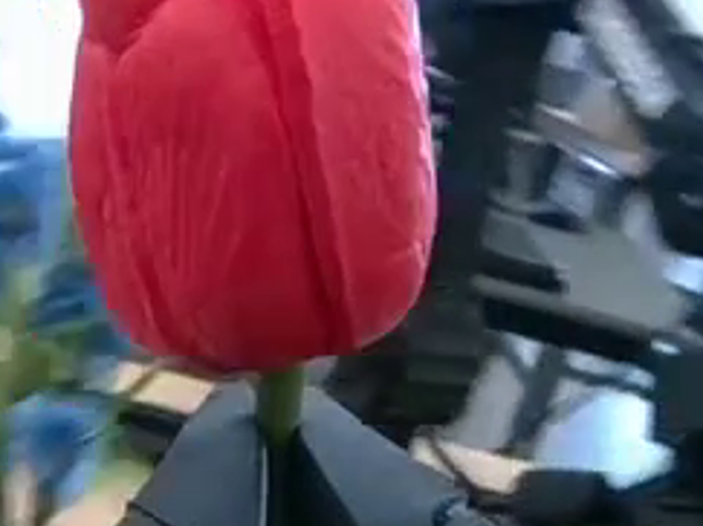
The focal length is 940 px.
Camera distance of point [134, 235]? The depth is 8.7 centimetres.
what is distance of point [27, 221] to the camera Roughly 30.4 centimetres from the viewpoint.
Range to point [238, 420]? 9.3 centimetres or so.
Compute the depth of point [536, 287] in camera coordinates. About 132.0 centimetres.
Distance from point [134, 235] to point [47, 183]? Approximately 23.4 centimetres.
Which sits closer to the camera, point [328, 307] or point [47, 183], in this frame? Point [328, 307], by the look of it.
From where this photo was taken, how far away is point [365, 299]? Its depth is about 8.6 centimetres.
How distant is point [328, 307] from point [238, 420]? I'd say 1.7 centimetres.
